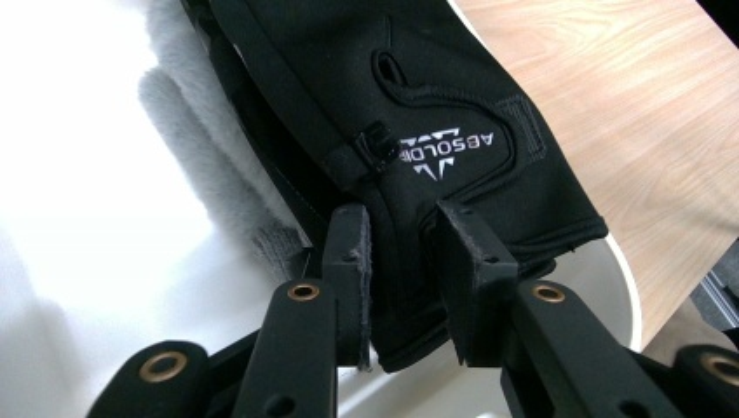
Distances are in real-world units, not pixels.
What distance separates point (396, 397) from point (314, 319)?
15 cm.

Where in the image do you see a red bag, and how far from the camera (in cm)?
Not in the image.

depth from camera for the glove at pixel (454, 114)
13 cm.

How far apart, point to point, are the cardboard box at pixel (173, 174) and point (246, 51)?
Can't see any cardboard box.

